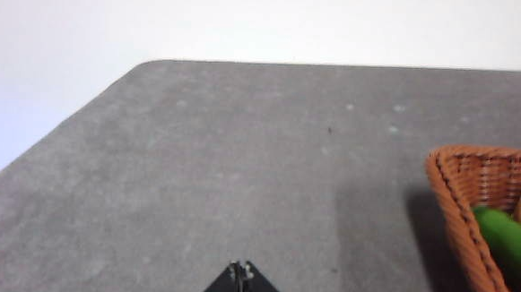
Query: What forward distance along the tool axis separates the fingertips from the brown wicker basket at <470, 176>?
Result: 19cm
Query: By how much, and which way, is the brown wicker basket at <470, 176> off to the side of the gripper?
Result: right by 18cm
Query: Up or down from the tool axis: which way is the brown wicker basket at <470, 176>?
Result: down
